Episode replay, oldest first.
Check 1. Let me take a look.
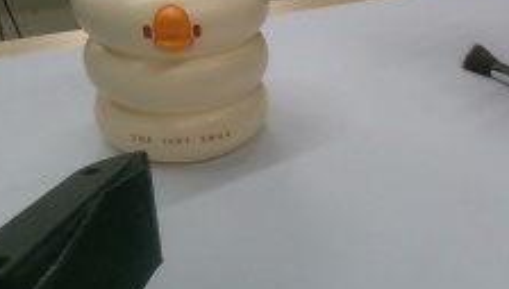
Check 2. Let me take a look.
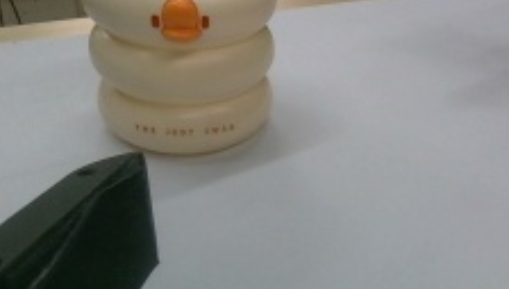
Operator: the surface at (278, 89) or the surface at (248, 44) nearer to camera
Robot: Of the surface at (278, 89) and the surface at (248, 44), the one in front from the camera's view is the surface at (248, 44).
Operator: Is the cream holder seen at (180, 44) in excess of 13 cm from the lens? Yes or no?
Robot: Yes
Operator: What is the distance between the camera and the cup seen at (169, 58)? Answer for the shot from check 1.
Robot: Along the camera's viewing axis, the cup seen at (169, 58) is 25.4 cm out.
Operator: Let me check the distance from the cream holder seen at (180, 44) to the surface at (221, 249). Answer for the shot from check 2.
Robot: The distance from the cream holder seen at (180, 44) to the surface at (221, 249) is 10.0 cm.
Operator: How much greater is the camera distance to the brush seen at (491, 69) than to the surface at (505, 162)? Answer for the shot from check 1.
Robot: The range offset of the brush seen at (491, 69) beyond the surface at (505, 162) is 9.6 cm.
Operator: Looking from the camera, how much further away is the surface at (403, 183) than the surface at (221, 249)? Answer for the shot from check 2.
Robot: Depth-wise, the surface at (403, 183) exceeds the surface at (221, 249) by 3.9 cm.
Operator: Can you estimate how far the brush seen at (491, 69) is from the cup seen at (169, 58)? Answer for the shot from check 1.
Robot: The cup seen at (169, 58) and the brush seen at (491, 69) are 26.9 cm apart.
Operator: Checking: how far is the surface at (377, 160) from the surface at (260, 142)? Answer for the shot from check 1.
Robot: The estimated distance from the surface at (260, 142) to the surface at (377, 160) is 7.4 cm.
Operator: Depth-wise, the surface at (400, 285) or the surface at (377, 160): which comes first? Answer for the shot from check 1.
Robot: Between the surface at (400, 285) and the surface at (377, 160), the lens is nearest to the surface at (400, 285).
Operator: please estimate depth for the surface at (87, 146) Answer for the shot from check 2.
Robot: Relative to the camera, the surface at (87, 146) sits at a depth of 29.8 cm.
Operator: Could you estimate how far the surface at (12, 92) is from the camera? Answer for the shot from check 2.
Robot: The camera sees the surface at (12, 92) at a depth of 35.0 cm.
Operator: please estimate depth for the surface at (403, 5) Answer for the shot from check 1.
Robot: Measured from the camera, the surface at (403, 5) is 53.9 cm away.
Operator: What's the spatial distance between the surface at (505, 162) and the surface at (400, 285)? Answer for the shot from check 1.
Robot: Measured point to point, the surface at (505, 162) and the surface at (400, 285) are 12.7 cm apart.
